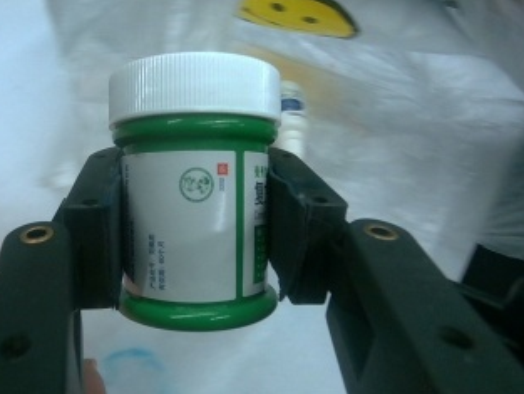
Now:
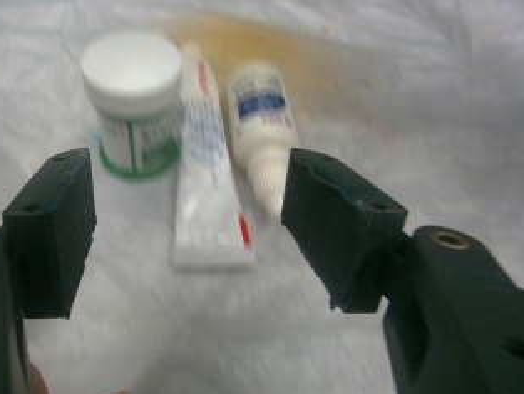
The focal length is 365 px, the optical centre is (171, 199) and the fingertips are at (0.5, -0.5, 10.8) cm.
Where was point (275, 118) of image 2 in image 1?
[297, 115]
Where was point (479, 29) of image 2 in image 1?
[434, 76]
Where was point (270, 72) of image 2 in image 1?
[294, 88]
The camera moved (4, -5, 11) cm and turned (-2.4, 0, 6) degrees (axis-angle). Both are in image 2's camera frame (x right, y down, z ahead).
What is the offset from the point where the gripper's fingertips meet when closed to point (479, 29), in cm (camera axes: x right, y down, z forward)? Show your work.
Same point in image 1: (434, 76)
Lens distortion: small
With the camera's turn undone = (434, 76) rotated by (2.4, 0, -6) degrees = (423, 31)
Shift in x = 423 - 479 = -56 px
Pixels from centre = 423 - 171 = 252 px
Depth = (focal length * move right - pixels from centre * move ahead) / shift = (365 * 4 - 252 * 11) / (-56) = (1460 - 2772) / (-56) = -1312 / (-56) = 23.4 cm
Right of the camera ≈ 20.0 cm
Down from the camera ≈ -11.0 cm
From the fingertips = (right, down, depth) - fingertips = (20.0, -11.0, 23.4) - (0.5, -0.5, 10.8) = (19.5, -10.5, 12.6) cm
Is that point where the fingertips would close? no
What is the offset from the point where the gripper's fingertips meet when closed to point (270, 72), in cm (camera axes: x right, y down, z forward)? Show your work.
Same point in image 1: (294, 88)
Lens distortion: small
With the camera's turn undone = (294, 88) rotated by (2.4, 0, -6) degrees = (283, 59)
Shift in x = 283 - 270 = 13 px
Pixels from centre = 283 - 171 = 112 px
Depth = (focal length * move right - pixels from centre * move ahead) / shift = (365 * 4 - 112 * 11) / 13 = (1460 - 1232) / 13 = 228 / 13 = 17.5 cm
Right of the camera = (x - centre x) * depth / focal length = (270 - 171) * 17.5 / 365 = 4.7 cm
Down from the camera = (y - centre y) * depth / focal length = (72 - 199) * 17.5 / 365 = -6.1 cm
From the fingertips = (right, down, depth) - fingertips = (4.7, -6.1, 17.5) - (0.5, -0.5, 10.8) = (4.2, -5.6, 6.7) cm
Is that point where the fingertips would close? no
